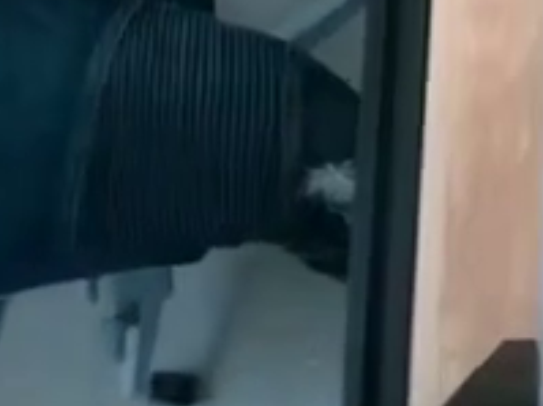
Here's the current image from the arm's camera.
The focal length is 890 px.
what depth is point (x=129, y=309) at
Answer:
1.155 m
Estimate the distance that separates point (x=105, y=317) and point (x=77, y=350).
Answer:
0.065 m
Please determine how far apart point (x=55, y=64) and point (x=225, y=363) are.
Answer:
0.561 m
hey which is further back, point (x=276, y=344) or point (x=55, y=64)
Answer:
point (x=276, y=344)
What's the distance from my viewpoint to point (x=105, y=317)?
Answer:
1.186 m
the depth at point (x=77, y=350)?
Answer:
1.213 m
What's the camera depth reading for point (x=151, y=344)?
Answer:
1.141 m
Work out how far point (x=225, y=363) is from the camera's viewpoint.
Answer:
1.101 m
